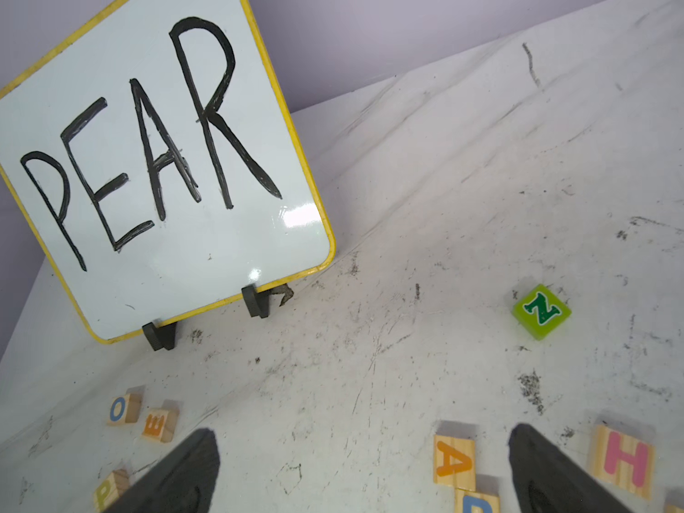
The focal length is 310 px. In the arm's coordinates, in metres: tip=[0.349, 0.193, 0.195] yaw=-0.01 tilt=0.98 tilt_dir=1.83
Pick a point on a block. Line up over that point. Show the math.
Block: pixel (453, 462)
Spot straight below the gripper: (441, 438)
Error right in the picture ≈ 0.007 m
Error up in the picture ≈ -0.015 m
Picture right, in the arm's axes = (cos(yaw), sin(yaw)) = (cos(-0.01), sin(-0.01)) = (1.000, -0.010)
Picture up, in the arm's axes = (-sin(yaw), cos(yaw)) = (0.010, 1.000)
Move = error right × picture right + error up × picture up = 0.007 × (1.000, -0.010) + (-0.015) × (0.010, 1.000) = (0.007, -0.015) m
Target = tip + move = (0.349, 0.193) + (0.007, -0.015) = (0.356, 0.178) m
Distance to move = √(0.007² + (-0.015)²) = 0.017 m
Already lined up (within 0.02 m)? 0.017 < 0.02, so yes
